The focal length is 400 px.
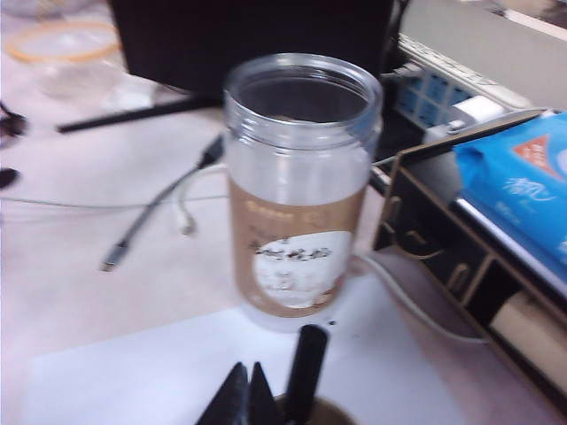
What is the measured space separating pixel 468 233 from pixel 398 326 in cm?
11.1

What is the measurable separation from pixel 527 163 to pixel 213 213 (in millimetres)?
300

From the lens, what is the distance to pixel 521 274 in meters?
0.26

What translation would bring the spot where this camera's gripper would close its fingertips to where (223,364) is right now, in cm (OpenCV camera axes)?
(-4.2, 8.4, 22.3)

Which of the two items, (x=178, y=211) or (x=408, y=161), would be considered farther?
(x=178, y=211)

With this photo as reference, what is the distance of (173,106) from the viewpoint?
59.4 cm

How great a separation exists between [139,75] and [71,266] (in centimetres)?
31.1

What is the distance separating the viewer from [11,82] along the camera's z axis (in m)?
0.64

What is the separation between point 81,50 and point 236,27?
0.997 feet

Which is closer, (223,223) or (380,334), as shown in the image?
(380,334)

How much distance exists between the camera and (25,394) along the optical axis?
0.960ft

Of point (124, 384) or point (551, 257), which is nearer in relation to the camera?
point (551, 257)

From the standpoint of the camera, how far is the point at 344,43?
41.7 cm

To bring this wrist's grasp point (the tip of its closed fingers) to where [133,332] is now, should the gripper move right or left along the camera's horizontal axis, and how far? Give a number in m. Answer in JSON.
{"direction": "left", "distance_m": 0.119}

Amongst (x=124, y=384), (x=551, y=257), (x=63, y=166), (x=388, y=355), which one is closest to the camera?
(x=551, y=257)

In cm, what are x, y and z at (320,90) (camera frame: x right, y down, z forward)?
(2.2, -8.3, 27.7)

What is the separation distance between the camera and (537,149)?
0.893 ft

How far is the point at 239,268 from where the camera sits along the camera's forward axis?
1.026ft

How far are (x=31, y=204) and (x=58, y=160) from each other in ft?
0.27

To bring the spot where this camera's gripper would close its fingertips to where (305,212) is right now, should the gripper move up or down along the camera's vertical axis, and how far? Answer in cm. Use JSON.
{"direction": "up", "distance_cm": 3.6}

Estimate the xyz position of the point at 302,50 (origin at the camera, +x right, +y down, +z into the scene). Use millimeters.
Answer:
(15, -176, 441)

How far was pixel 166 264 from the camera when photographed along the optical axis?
0.39 m

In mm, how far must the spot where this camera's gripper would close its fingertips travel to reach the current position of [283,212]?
156

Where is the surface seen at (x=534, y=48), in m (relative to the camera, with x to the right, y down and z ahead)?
(0.270, -0.179, 0.442)

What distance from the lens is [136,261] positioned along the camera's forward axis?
0.39 meters

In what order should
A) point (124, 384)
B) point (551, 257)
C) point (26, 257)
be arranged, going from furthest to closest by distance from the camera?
1. point (26, 257)
2. point (124, 384)
3. point (551, 257)

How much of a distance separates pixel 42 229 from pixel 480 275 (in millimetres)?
409
